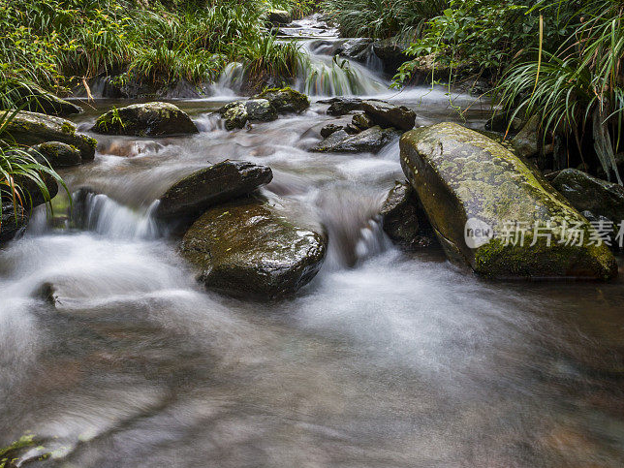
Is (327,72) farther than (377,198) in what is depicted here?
Yes

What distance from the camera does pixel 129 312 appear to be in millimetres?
2755

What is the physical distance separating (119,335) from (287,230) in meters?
1.31

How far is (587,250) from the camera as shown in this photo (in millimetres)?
3098

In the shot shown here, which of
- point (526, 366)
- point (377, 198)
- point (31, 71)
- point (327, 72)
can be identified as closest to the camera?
point (526, 366)

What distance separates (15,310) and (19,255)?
2.76 ft

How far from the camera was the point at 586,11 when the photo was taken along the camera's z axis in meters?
3.84

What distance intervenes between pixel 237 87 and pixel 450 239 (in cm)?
649

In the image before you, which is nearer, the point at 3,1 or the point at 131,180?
the point at 131,180

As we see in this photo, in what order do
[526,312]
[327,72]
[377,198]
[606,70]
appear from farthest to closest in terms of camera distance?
1. [327,72]
2. [377,198]
3. [606,70]
4. [526,312]

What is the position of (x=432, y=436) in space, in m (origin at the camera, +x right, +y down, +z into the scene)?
(0.46, 0.77, 1.81)

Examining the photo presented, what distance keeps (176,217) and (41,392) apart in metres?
2.05

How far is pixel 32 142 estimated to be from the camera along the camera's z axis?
177 inches

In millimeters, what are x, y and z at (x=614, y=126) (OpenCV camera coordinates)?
(2333, -831, 3741)

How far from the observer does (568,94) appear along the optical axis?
11.9 feet

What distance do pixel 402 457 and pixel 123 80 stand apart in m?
8.03

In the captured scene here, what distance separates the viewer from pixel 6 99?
3595 mm

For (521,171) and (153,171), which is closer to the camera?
(521,171)

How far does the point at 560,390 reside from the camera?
2108 mm

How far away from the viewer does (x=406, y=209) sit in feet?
12.8

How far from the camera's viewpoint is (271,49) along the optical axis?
875 cm

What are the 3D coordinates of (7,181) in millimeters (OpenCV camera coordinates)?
(-2078, -357, 3122)

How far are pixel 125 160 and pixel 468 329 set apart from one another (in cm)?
391
